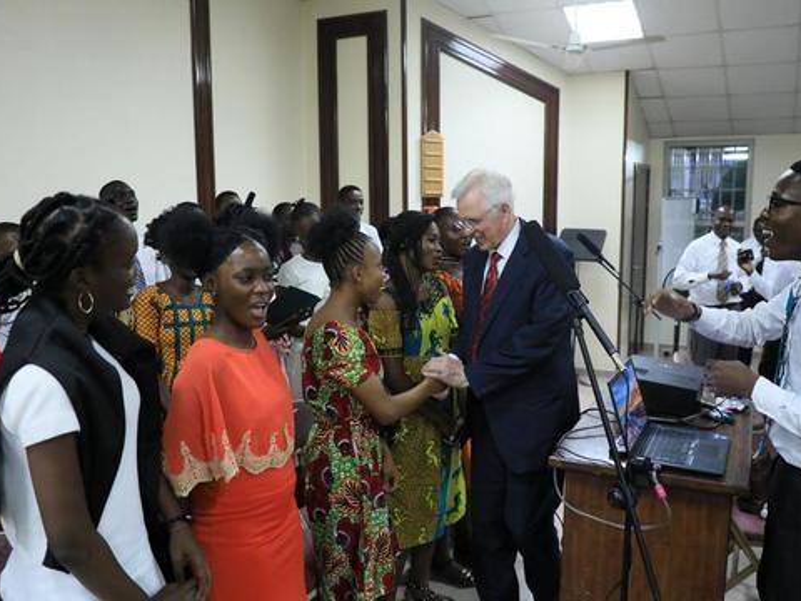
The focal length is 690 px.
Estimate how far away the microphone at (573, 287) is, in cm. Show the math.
Edges: (530, 221), (620, 371)
Actual size across the view: about 40.4 cm
Size in the image = sqrt((620 - 530)^2 + (371 - 221)^2) = 175 px
Depth = focal length * actual size / size in the image = 690 * 40.4 / 175 = 159.3 cm
